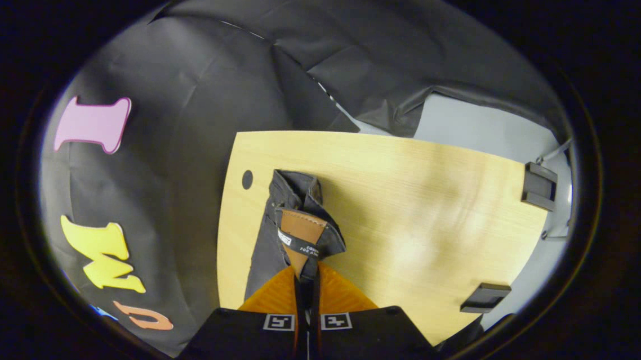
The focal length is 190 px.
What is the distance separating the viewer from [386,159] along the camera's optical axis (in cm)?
25.4

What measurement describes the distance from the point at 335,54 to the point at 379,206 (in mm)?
738

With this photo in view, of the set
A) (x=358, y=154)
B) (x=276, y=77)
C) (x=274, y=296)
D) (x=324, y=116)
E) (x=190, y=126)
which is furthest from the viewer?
(x=324, y=116)

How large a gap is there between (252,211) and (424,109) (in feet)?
3.68

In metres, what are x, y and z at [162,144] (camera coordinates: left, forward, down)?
(0.439, 0.354, -0.124)

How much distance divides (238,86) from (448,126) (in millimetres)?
1071

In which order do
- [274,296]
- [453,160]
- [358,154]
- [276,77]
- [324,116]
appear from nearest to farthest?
[274,296] < [453,160] < [358,154] < [276,77] < [324,116]

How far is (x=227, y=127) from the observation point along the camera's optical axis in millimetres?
517

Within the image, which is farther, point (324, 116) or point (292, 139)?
point (324, 116)

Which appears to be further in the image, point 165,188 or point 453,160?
point 165,188

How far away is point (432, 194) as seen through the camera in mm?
207

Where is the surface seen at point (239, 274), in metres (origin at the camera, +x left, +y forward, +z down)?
(0.249, 0.450, 0.333)

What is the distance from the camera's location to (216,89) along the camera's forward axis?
430 mm

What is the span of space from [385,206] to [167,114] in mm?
592

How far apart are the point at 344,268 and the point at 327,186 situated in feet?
0.52

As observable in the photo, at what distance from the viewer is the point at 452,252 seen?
0.17 m

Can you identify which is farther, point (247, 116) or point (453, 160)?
point (247, 116)

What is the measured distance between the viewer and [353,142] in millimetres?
292

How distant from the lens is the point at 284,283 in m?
0.10

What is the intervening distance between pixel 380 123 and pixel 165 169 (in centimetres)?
103.6

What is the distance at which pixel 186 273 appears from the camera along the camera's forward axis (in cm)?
43.9

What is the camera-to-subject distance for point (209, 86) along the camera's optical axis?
408 mm

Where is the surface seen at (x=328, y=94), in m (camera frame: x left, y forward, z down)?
(-0.049, 0.871, -0.518)
